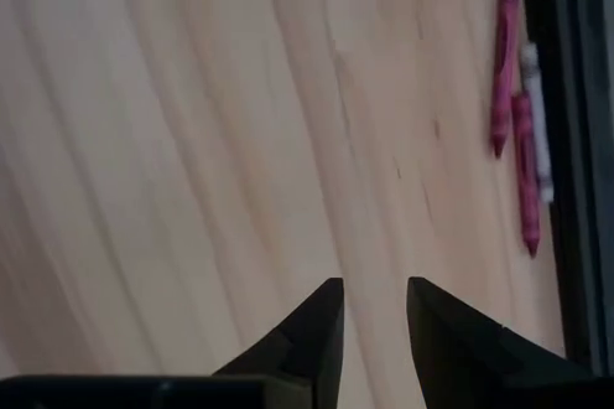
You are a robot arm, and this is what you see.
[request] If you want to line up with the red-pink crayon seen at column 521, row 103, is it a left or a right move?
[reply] Right.
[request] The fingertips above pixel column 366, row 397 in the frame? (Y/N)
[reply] Y.
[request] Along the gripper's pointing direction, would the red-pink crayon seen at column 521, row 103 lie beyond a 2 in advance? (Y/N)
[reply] Y.
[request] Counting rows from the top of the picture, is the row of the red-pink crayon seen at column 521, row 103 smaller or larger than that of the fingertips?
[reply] Smaller.
